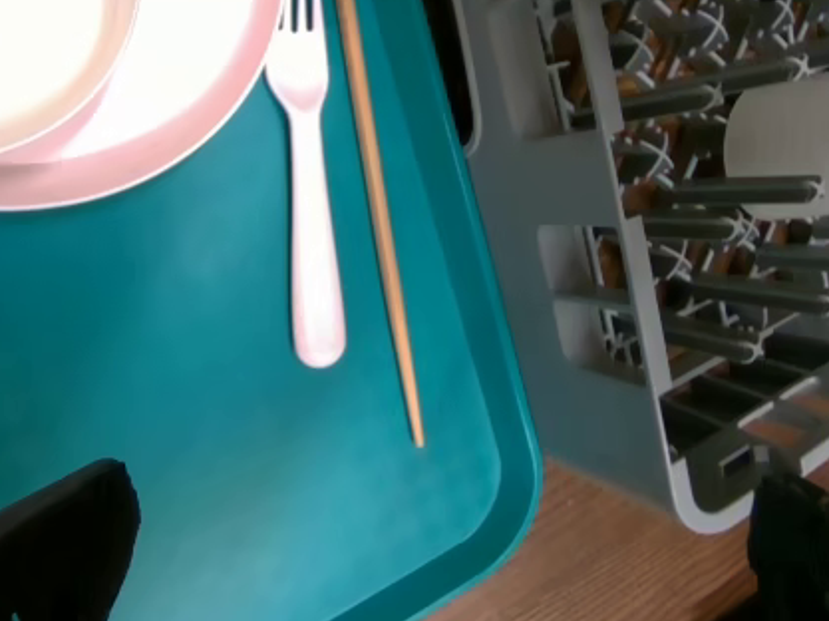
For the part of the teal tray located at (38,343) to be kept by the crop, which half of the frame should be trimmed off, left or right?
right
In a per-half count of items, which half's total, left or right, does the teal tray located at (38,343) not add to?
right
